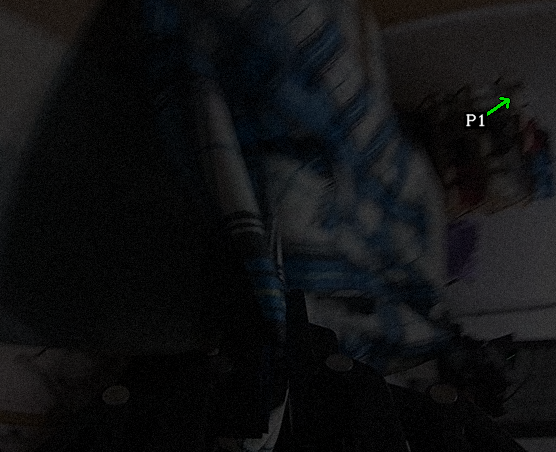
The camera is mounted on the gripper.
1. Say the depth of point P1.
1.26m from the camera.
